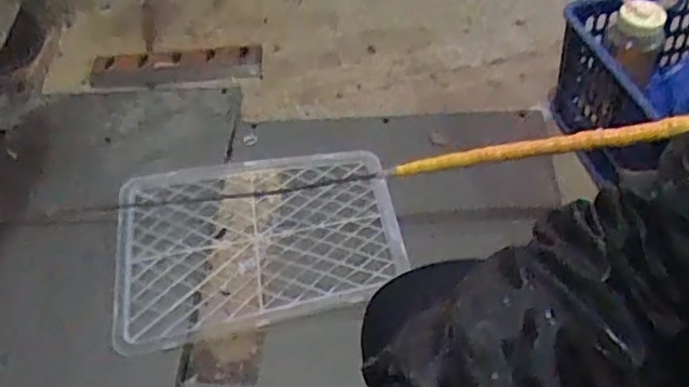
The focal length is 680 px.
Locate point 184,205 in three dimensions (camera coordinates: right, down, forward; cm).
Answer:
(-24.5, 1.9, 104.3)

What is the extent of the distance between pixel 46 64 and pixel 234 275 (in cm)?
77.9

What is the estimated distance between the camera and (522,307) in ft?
1.038

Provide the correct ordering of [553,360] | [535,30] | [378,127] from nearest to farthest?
1. [553,360]
2. [378,127]
3. [535,30]

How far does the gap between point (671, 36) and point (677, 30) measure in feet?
0.045

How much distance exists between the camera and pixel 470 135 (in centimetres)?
116.5

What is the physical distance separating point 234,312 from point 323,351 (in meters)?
0.136

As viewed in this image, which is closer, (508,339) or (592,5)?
(508,339)

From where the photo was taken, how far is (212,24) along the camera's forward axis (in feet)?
4.639

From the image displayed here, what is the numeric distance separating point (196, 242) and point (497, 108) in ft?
1.876

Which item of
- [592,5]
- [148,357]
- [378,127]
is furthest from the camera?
[378,127]

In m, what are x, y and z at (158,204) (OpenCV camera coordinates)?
(-0.285, 0.017, 1.045)

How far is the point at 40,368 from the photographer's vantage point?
0.895 metres

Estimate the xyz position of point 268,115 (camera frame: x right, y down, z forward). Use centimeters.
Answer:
(-13.6, -14.0, 122.2)

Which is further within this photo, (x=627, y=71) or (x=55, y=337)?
(x=627, y=71)

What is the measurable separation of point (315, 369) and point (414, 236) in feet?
0.813

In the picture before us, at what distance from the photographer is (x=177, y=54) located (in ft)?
4.497

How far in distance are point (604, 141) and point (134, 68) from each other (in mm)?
913

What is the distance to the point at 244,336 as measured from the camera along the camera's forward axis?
3.006ft

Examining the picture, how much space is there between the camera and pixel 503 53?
132.0cm

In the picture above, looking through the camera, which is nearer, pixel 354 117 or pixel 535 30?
pixel 354 117

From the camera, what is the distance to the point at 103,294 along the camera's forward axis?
97.3 centimetres

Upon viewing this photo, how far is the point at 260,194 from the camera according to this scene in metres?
1.042
